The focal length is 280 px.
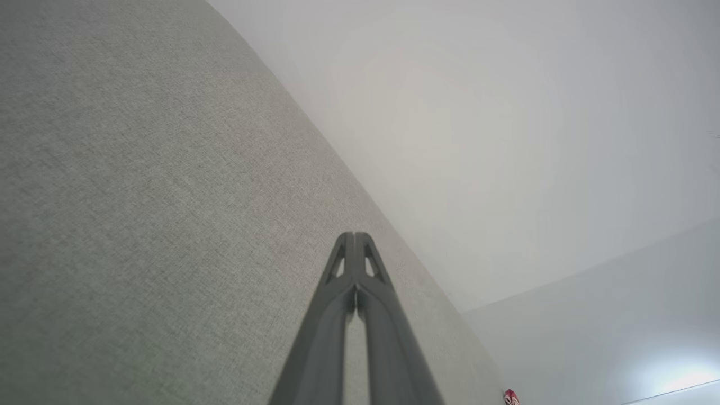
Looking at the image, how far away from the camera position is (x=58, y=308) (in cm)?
12.1

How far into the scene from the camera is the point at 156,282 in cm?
15.6

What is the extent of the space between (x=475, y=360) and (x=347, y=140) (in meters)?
0.483

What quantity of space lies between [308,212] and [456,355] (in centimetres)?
31.8

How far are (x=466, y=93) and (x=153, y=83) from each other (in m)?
0.494

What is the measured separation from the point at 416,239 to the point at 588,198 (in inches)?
15.53

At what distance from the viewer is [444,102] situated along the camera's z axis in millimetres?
541

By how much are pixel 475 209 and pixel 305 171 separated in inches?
18.74

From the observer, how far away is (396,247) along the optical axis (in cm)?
43.0

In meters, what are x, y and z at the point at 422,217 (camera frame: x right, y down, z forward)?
(0.162, 0.057, 0.690)

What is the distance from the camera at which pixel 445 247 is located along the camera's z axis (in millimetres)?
731

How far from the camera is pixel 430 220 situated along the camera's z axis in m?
0.691

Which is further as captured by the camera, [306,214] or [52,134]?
[306,214]

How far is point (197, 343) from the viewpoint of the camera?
16.0 cm

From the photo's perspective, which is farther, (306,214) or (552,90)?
(552,90)

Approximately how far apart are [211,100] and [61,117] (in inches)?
4.91

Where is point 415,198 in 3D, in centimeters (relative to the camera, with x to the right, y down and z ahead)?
(14.0, 0.9, 66.5)

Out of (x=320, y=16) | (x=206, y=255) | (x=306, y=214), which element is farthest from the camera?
(x=320, y=16)

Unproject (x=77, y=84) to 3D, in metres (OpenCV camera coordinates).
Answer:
(-0.181, -0.071, 0.170)

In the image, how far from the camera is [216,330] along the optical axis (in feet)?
0.559

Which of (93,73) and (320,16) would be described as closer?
(93,73)

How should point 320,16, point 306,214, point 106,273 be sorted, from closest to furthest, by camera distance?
point 106,273 < point 306,214 < point 320,16

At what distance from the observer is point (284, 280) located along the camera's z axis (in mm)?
227
